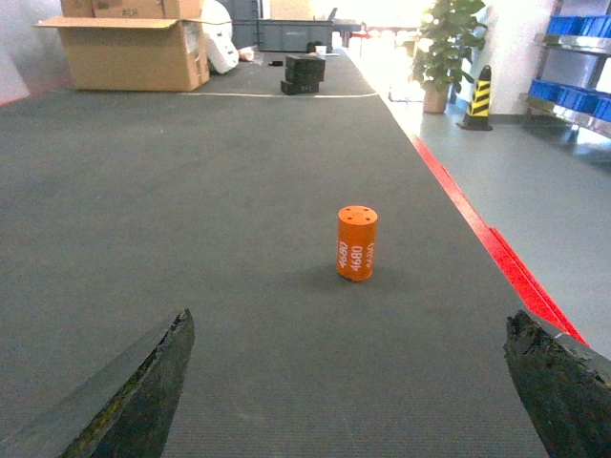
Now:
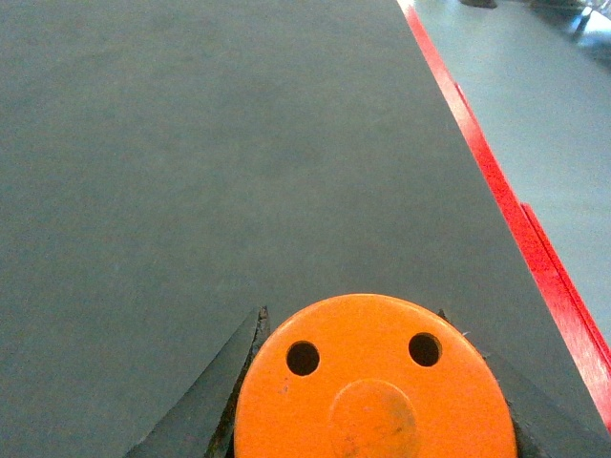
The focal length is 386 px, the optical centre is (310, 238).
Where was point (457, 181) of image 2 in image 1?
[443, 217]
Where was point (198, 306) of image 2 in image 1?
[276, 276]
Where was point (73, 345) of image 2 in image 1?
[205, 293]
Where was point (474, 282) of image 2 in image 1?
[454, 266]
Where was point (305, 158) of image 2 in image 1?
[336, 208]
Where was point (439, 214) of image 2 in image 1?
[430, 233]
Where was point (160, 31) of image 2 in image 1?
[232, 147]
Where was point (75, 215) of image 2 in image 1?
[196, 238]
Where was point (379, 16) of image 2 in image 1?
[384, 131]
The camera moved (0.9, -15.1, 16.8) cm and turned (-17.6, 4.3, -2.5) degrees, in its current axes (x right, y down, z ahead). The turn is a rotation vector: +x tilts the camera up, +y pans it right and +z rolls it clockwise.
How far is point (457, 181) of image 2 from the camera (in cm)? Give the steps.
Match in image 1: (443, 217)
Lens distortion: small
With the camera's turn undone = (443, 217) rotated by (17.6, -4.3, 2.5) degrees = (422, 100)
Parallax in y = 100 - 181 = -81 px
Pixels from centre = 100 - 238 = -138 px
Depth = (focal length * move down - pixels from centre * move ahead) / parallax = (386 * (-15.1) - (-138) * 16.8) / (-81) = (-5828.6 - (-2318.4)) / (-81) = -3510.2 / (-81) = 43.3 cm
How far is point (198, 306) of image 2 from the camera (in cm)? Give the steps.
Match in image 1: (276, 276)
Lens distortion: small
With the camera's turn undone = (276, 276) rotated by (17.6, -4.3, 2.5) degrees = (246, 154)
Parallax in y = 154 - 306 = -152 px
Pixels from centre = 154 - 238 = -84 px
Depth = (focal length * move down - pixels from centre * move ahead) / parallax = (386 * (-15.1) - (-84) * 16.8) / (-152) = (-5828.6 - (-1411.2)) / (-152) = -4417.4 / (-152) = 29.1 cm
